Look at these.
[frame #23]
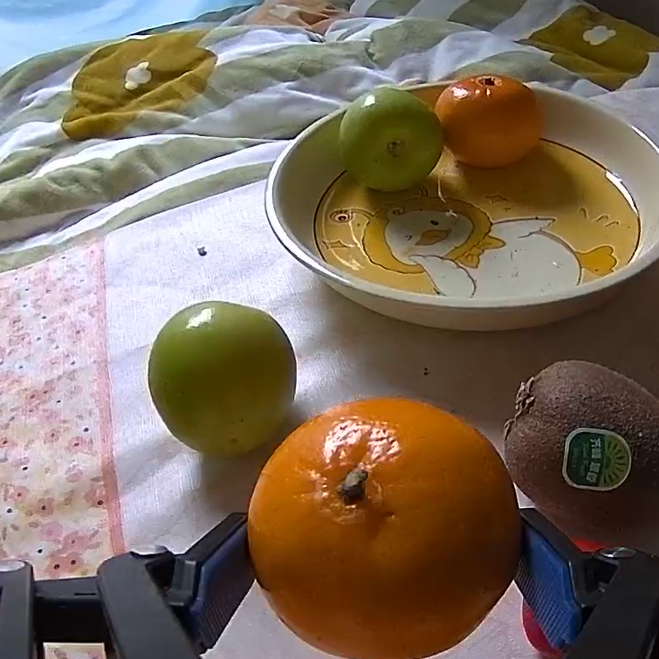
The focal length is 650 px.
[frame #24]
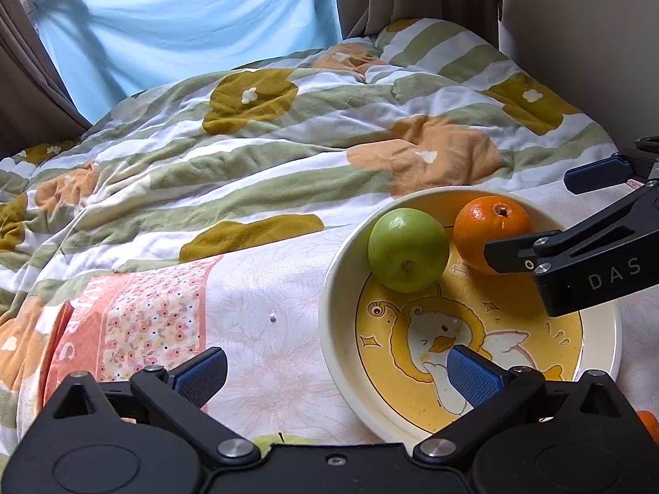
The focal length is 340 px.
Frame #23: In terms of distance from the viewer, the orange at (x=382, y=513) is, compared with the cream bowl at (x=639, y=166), closer.
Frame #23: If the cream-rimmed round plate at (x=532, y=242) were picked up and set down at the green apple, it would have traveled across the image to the left.
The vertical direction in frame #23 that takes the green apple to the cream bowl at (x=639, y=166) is up.
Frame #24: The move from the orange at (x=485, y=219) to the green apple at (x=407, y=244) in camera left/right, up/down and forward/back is 55 mm left, 18 mm down and 3 mm back.
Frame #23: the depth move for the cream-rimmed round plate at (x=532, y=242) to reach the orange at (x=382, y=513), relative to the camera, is closer
